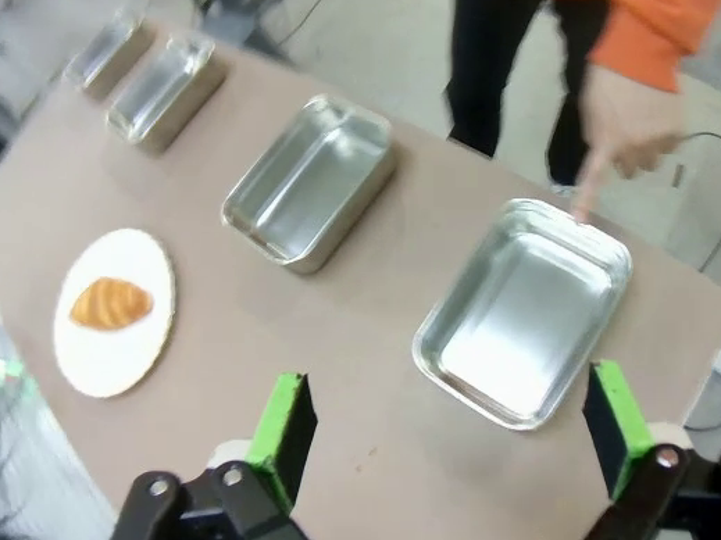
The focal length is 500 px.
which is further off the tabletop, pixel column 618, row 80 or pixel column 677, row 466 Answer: Pixel column 677, row 466
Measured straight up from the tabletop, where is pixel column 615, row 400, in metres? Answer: Approx. 0.332 meters
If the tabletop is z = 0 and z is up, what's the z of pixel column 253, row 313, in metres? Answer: Approx. 0.000 meters
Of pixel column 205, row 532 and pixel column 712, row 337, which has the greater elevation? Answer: Pixel column 205, row 532
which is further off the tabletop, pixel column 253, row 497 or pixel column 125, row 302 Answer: Pixel column 253, row 497
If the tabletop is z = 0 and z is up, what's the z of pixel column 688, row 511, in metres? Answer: Approx. 0.349 meters
